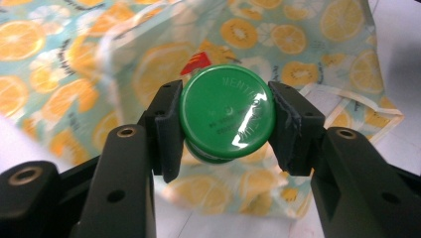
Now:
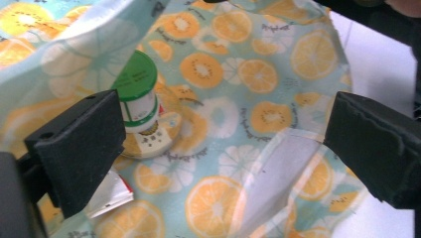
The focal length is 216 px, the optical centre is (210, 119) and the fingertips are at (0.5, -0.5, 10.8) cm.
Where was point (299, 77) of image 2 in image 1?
[326, 40]
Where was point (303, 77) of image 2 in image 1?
[330, 40]
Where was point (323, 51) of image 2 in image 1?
[351, 14]
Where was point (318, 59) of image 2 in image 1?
[345, 22]
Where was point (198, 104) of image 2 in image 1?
[236, 62]
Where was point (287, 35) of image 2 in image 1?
[317, 0]
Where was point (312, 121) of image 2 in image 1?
[336, 78]
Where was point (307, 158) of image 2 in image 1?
[330, 109]
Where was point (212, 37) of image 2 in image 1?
[247, 4]
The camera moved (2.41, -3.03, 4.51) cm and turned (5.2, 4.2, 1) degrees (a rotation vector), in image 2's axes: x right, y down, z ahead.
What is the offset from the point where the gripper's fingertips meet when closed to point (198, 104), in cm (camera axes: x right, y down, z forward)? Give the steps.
Same point in image 1: (236, 62)
Lens distortion: small
Without the rotation = (236, 62) rotated by (-5.2, -4.2, -1) degrees = (219, 83)
Parallax in x = 219 − 198 = 21 px
Pixels from centre = 219 − 210 = 9 px
Depth = (focal length × move right − pixels from centre × move ahead) / parallax = (216 × 2.41 − 9 × 4.51) / 21 = (520.56 − 40.59) / 21 = 479.97 / 21 = 22.9 cm
Right of the camera = (x − centre x) × depth / focal length = (198 − 210) × 22.9 / 216 = -1.3 cm
Down from the camera = (y − centre y) × depth / focal length = (104 − 119) × 22.9 / 216 = -1.6 cm
From the fingertips = (right, down, depth) − fingertips = (-1.3, -1.6, 22.9) − (0.5, -0.5, 10.8) = (-1.8, -1.1, 12.1) cm
Would the fingertips close on that exact spot? no
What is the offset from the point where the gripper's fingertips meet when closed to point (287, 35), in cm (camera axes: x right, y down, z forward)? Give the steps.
Same point in image 1: (317, 0)
Lens distortion: small
Without the rotation = (317, 0) rotated by (-5.2, -4.2, -1) degrees = (292, 26)
Parallax in y = 26 − 35 = -9 px, too small to triangulate
Depth by eye ≈ 25.5 cm
Right of the camera = (x − centre x) × depth / focal length = (287 − 210) × 25.5 / 216 = 9.1 cm
Down from the camera = (y − centre y) × depth / focal length = (35 − 119) × 25.5 / 216 = -9.9 cm
From the fingertips = (right, down, depth) − fingertips = (9.1, -9.9, 25.5) − (0.5, -0.5, 10.8) = (8.6, -9.4, 14.7) cm
Would the fingertips close on that exact spot? no
